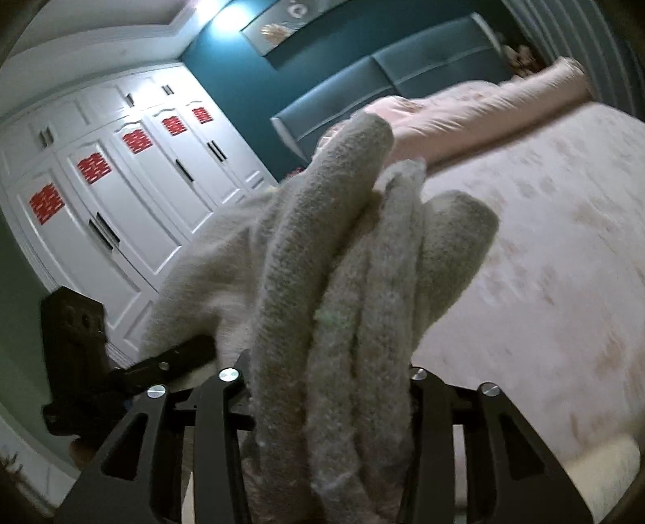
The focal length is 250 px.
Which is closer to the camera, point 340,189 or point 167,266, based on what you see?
point 340,189

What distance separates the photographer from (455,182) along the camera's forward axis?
0.63 m

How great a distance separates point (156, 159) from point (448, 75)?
207.9 cm

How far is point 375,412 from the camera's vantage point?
0.07 m

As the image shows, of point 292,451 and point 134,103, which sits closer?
point 292,451

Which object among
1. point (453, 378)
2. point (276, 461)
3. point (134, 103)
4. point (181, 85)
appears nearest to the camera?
point (276, 461)

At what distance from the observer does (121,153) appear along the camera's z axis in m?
1.12

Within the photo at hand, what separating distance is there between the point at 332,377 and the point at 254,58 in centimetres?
245.0

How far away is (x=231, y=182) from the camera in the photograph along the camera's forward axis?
189.9 cm

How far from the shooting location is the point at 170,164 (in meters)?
1.45

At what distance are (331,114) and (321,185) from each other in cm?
189.5

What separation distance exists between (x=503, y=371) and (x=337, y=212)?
295mm

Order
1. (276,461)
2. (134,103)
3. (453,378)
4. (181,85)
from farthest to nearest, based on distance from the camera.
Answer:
(181,85)
(134,103)
(453,378)
(276,461)

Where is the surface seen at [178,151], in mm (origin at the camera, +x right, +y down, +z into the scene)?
(-1078, -833, 1531)

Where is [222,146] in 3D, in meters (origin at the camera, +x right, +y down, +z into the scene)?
(-0.878, -1.014, 1.913)

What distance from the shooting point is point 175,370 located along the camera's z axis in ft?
0.44

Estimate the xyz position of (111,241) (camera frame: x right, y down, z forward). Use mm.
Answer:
(-1164, -117, 1019)

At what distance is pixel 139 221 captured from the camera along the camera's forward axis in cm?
118.9

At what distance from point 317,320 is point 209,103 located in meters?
2.62

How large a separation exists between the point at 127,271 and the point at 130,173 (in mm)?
636

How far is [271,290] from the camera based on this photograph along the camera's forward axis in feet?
0.27

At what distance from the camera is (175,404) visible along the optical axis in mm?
68

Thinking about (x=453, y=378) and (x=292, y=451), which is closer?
(x=292, y=451)
